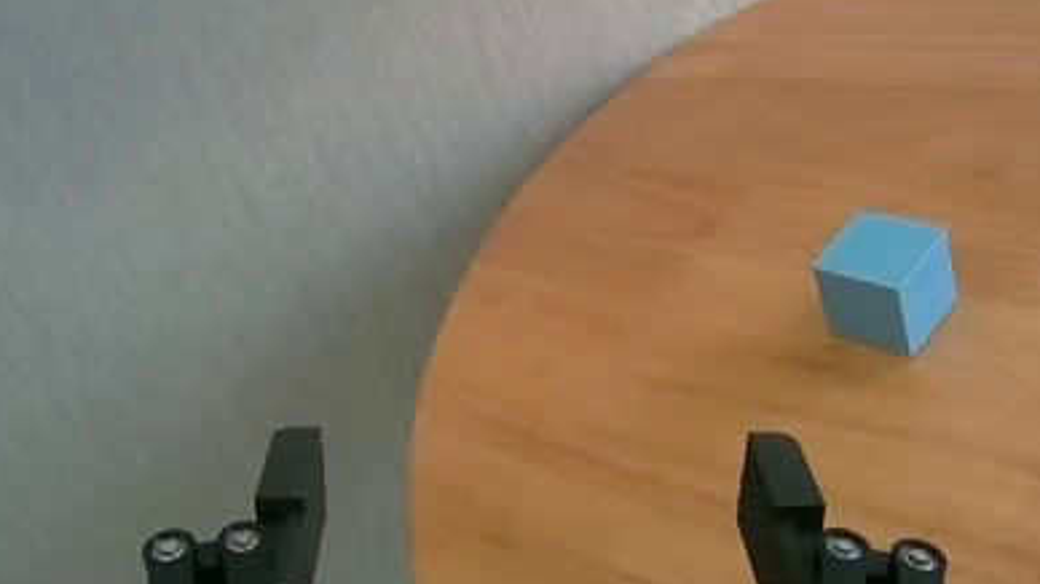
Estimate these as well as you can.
* **the blue block width estimate (cm):** 4.8
